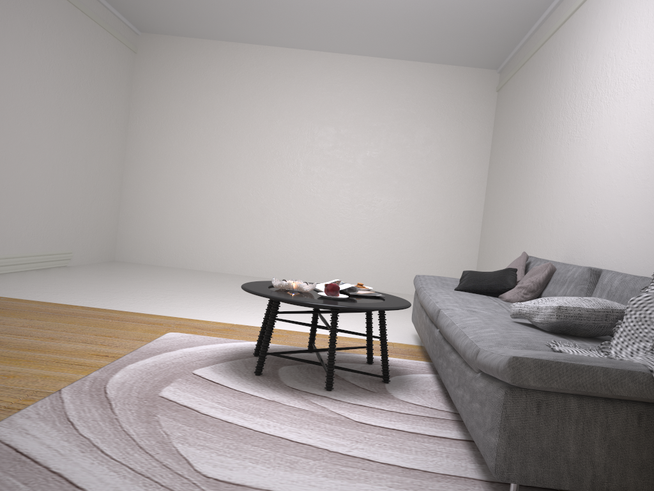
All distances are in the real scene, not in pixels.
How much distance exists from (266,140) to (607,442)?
22.4ft

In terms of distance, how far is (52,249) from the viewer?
6.36 meters

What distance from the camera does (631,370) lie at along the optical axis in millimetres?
1655

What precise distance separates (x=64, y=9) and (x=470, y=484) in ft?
20.8

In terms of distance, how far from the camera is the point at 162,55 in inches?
311

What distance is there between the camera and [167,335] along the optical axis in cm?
359

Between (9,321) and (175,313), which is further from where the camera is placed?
(175,313)

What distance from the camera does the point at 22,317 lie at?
12.1ft

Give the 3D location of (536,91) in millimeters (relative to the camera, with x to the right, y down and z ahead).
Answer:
(1940, -1599, 5867)

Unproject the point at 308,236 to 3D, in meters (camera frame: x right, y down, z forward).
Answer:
(-0.58, -0.14, 7.93)

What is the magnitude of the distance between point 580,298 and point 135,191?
22.5 feet

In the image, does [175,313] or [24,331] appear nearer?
[24,331]

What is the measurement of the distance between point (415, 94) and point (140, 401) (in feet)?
21.0

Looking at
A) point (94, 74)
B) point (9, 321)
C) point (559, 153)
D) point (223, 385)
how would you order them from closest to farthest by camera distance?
point (223, 385) < point (9, 321) < point (559, 153) < point (94, 74)

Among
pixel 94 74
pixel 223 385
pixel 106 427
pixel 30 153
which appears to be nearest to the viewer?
pixel 106 427

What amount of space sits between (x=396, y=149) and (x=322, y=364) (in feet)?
17.5

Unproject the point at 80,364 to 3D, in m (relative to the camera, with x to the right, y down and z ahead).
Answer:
(-1.33, 0.58, 2.79)

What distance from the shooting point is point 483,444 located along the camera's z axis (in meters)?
1.84

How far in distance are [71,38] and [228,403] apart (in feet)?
18.0

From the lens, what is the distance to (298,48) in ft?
25.7

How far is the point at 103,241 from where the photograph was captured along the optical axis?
24.9 feet

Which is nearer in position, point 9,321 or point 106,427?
point 106,427

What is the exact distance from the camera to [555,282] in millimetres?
3590
